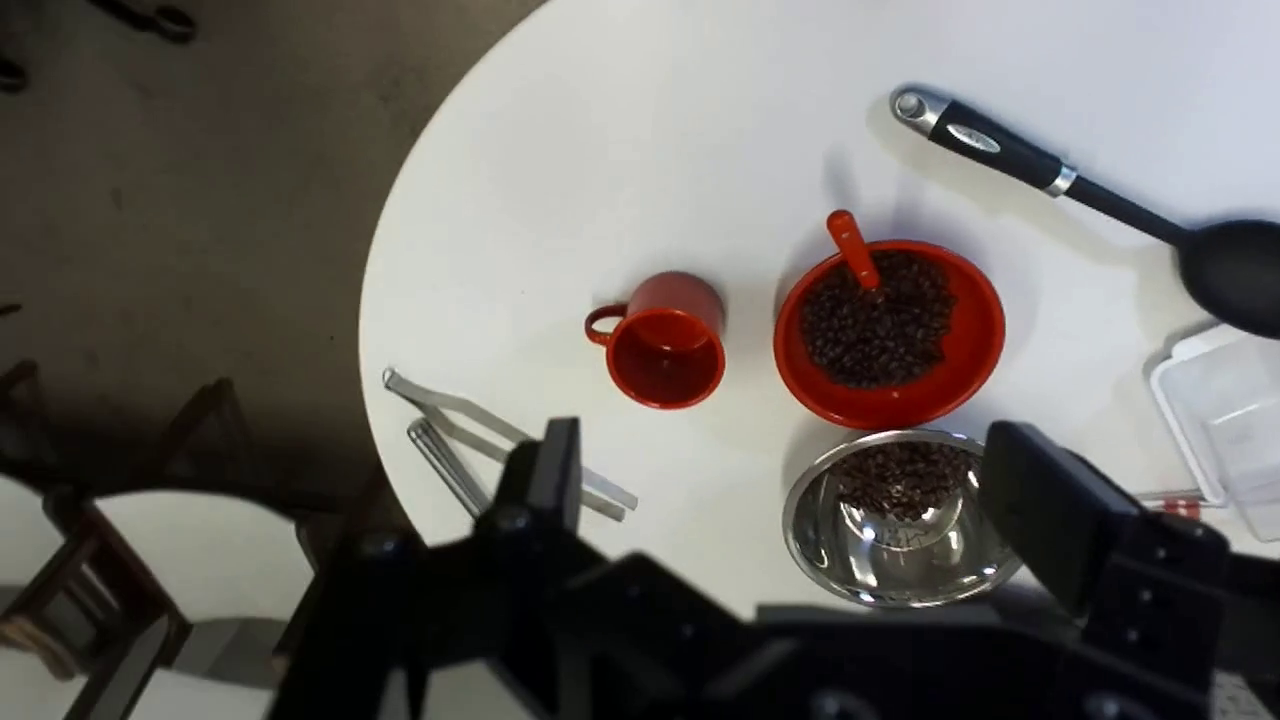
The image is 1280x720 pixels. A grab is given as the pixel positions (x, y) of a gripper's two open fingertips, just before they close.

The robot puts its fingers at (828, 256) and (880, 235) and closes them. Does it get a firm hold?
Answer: Yes

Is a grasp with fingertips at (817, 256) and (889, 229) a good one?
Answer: Yes

